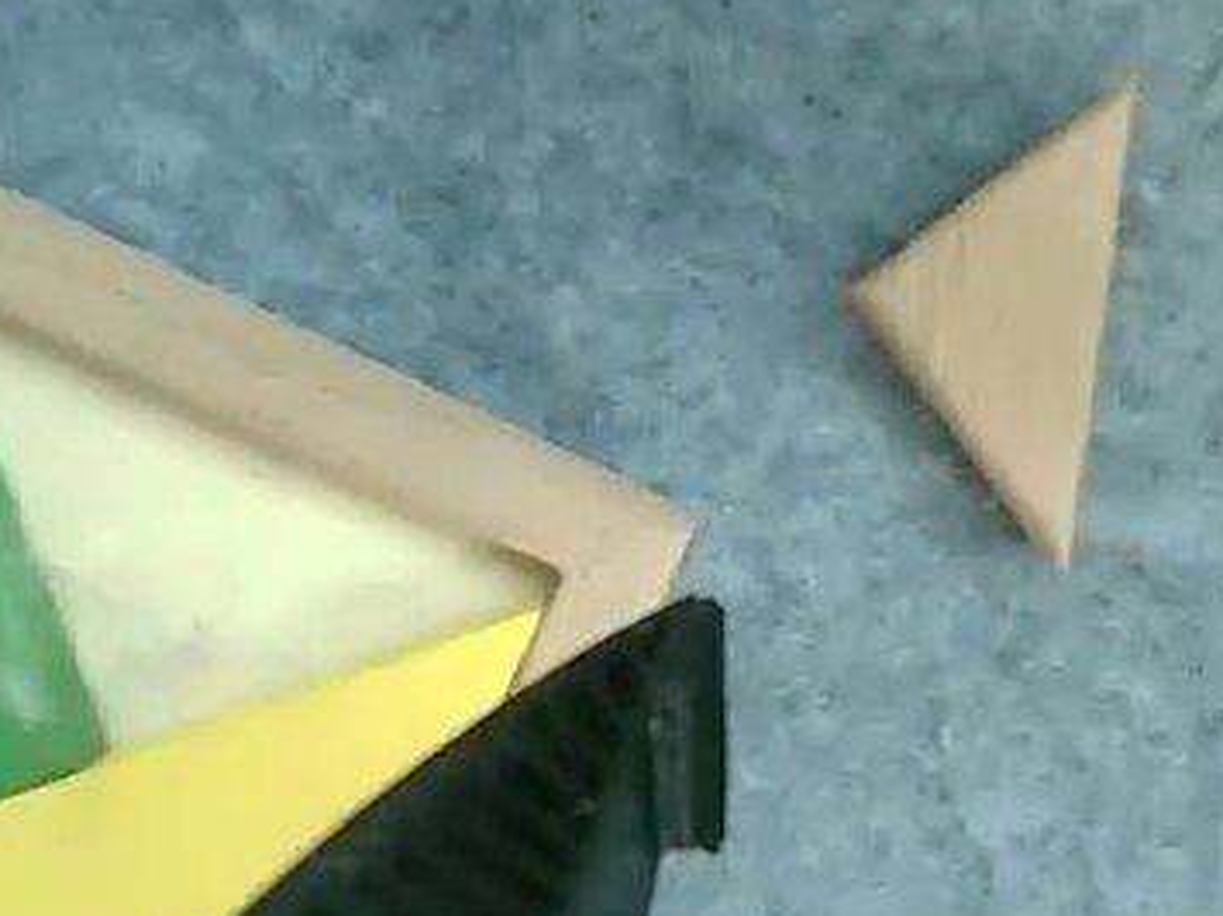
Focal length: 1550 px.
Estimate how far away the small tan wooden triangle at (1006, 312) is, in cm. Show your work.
Physical size ≈ 2.5 cm
Endpoints: (852, 290), (1105, 327)
Size in the image = √((1105 - 852)² + (327 - 290)²) = 256 px
Depth = focal length × physical size / size in the image = 1550 × 2.5 / 256 = 15.1 cm
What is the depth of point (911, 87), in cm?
15.8
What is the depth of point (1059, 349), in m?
0.15
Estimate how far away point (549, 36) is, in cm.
15.5
